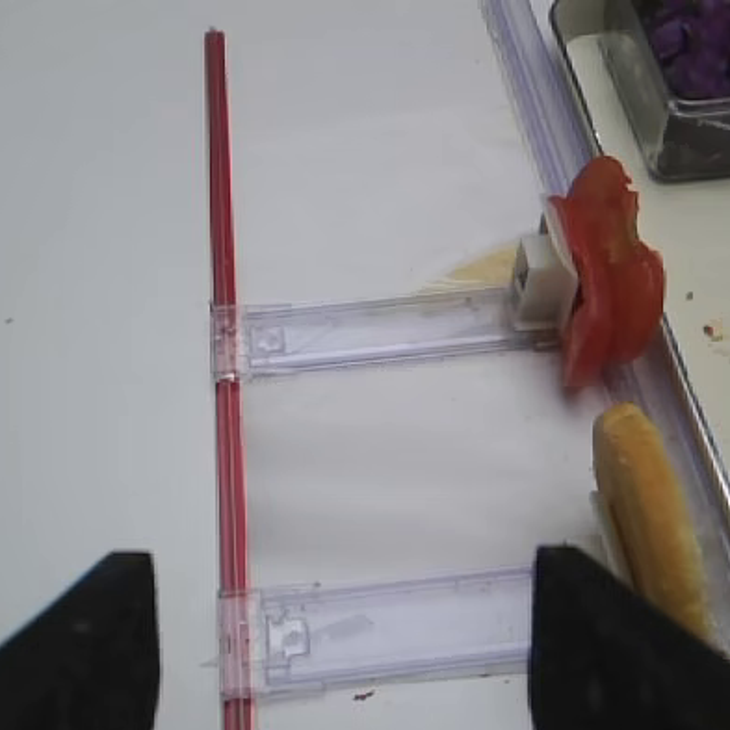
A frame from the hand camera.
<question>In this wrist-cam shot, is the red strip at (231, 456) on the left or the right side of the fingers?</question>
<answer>left</answer>
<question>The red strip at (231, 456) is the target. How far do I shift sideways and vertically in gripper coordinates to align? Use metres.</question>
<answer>left 0.043, then down 0.087</answer>
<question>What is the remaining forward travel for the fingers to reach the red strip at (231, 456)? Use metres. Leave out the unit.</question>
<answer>0.238</answer>
